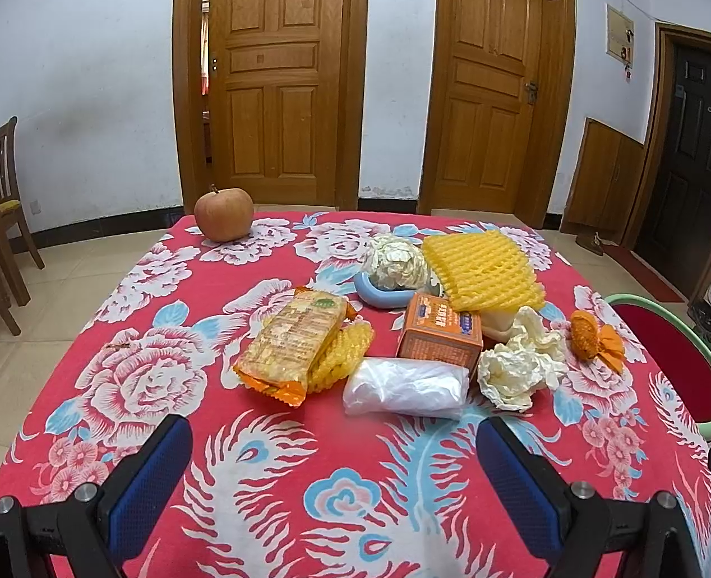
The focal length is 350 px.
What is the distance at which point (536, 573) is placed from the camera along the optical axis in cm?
10.9

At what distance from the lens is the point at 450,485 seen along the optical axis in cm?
15.7

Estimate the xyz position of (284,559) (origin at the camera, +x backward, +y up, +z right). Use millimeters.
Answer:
(-117, -121, -31)

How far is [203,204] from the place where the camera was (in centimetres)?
35.3

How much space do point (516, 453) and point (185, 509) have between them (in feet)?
0.501

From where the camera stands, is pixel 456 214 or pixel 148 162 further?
pixel 456 214

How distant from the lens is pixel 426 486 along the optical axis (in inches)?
6.16

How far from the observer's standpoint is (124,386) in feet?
0.627

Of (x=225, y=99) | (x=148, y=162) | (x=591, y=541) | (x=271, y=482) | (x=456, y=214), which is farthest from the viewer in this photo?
(x=456, y=214)

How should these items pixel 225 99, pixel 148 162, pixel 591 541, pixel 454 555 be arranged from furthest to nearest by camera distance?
pixel 225 99 > pixel 148 162 > pixel 454 555 > pixel 591 541

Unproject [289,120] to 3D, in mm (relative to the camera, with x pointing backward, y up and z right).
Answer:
(-1824, 996, -373)

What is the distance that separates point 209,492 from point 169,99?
1886mm

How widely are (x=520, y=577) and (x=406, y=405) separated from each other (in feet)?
0.383

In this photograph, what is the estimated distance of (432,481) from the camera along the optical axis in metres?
0.159

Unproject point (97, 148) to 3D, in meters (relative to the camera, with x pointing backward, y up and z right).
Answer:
(-1.418, 0.834, -1.424)

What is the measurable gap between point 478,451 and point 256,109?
83.22 inches

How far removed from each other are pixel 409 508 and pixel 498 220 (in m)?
2.345

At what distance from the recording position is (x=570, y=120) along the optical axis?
176.2cm

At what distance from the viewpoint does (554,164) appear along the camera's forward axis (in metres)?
1.932

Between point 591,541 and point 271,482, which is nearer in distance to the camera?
point 591,541

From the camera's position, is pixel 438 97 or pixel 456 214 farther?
pixel 456 214

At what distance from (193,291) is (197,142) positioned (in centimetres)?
173.6

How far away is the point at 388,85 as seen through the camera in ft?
5.170
